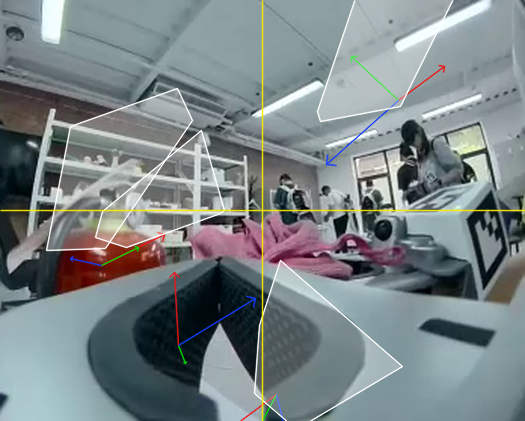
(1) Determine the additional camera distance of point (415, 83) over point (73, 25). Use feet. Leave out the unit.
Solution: 6.6
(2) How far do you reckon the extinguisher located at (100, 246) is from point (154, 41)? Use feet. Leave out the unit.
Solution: 9.6
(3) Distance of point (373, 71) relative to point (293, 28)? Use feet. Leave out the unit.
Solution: 5.6
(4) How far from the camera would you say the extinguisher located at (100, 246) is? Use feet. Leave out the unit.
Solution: 0.6
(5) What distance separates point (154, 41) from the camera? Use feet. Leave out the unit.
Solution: 6.6
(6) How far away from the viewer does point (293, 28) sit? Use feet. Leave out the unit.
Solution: 6.9
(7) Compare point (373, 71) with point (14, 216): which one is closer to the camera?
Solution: point (14, 216)
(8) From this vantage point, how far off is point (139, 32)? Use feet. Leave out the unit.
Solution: 5.9
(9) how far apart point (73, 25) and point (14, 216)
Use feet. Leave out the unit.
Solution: 8.0
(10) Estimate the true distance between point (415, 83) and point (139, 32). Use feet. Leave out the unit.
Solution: 14.8
